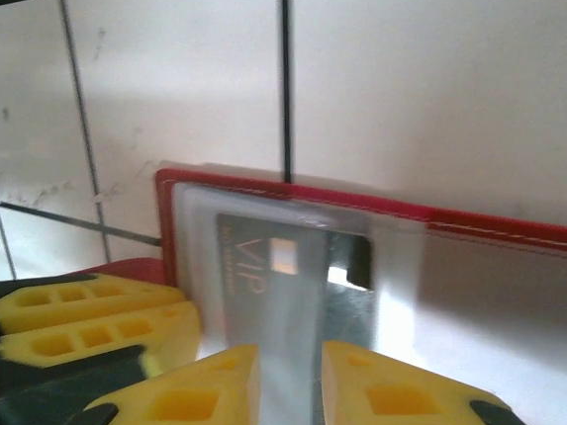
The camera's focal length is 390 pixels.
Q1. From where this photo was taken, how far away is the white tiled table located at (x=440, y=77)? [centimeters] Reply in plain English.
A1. The depth of the white tiled table located at (x=440, y=77) is 9.5 centimeters.

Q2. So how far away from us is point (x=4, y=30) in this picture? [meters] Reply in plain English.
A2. Point (x=4, y=30) lies at roughly 0.176 meters from the camera.

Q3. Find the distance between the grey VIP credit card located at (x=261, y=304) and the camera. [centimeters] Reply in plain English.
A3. The grey VIP credit card located at (x=261, y=304) sits 13.1 centimeters from the camera.

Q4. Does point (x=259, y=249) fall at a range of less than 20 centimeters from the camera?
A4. yes

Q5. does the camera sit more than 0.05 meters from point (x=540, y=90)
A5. yes

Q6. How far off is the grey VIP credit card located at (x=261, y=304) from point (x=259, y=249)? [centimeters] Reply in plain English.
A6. The estimated distance from the grey VIP credit card located at (x=261, y=304) to point (x=259, y=249) is 2.0 centimeters.

